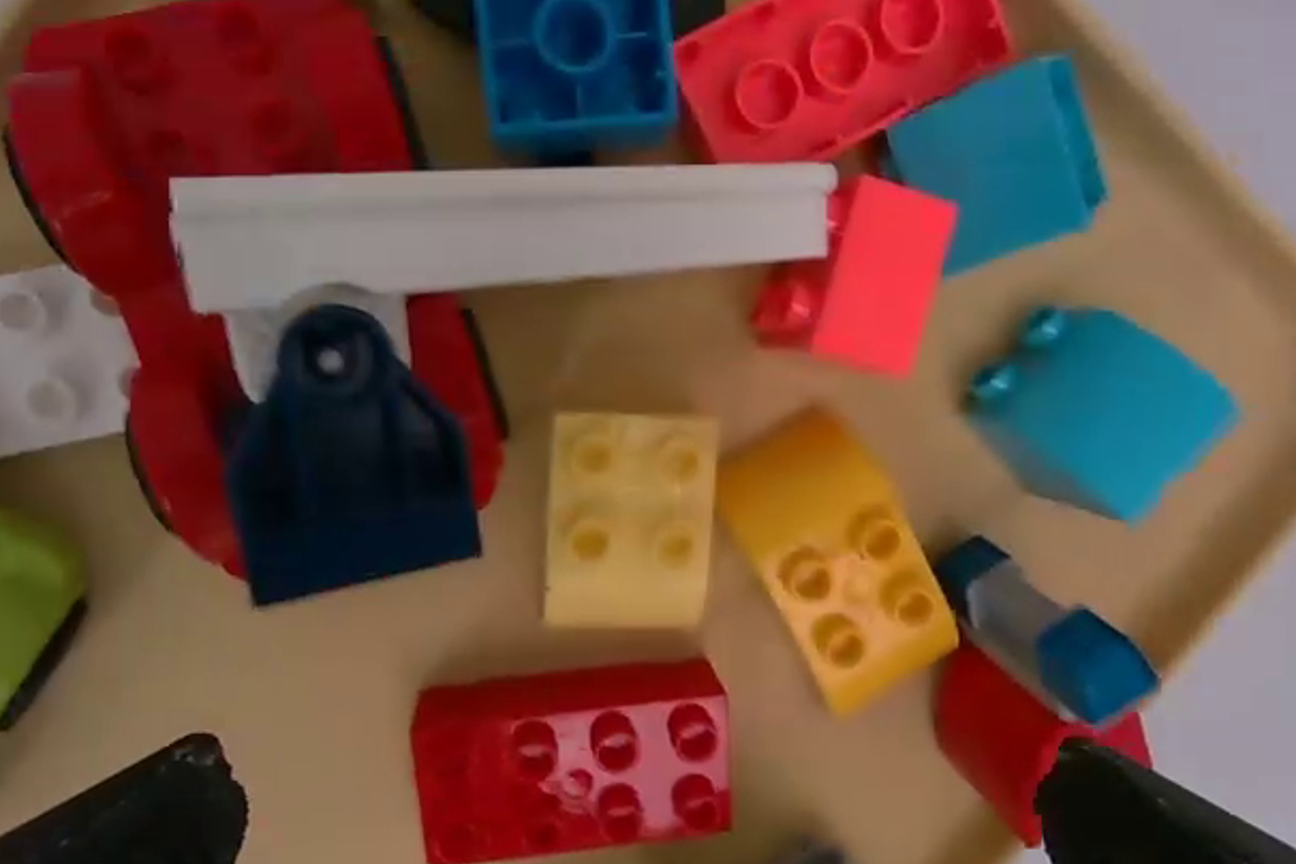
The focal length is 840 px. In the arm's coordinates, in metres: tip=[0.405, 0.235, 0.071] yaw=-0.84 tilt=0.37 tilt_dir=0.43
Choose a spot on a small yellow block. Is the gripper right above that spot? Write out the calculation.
Small yellow block: pixel (629, 488)
Going straight down, the gripper lands at: (593, 616)
Offset right in the image ≈ 0.006 m
Offset up in the image ≈ 0.027 m
Image right, in the arm's axes = (cos(yaw), sin(yaw)) = (cos(-0.84), sin(-0.84)) = (0.667, -0.745)
Image up, in the arm's axes = (-sin(yaw), cos(yaw)) = (0.745, 0.667)
Move = offset right · image right + offset up · image up = 0.006 · (0.667, -0.745) + 0.027 · (0.745, 0.667) = (0.024, 0.014) m
New position = tip + move = (0.405, 0.235) + (0.024, 0.014) = (0.429, 0.249) m
Distance to move = √(0.024² + 0.014²) = 0.028 m
Lined up (within 0.02 m)? 0.028 ≥ 0.02, so no
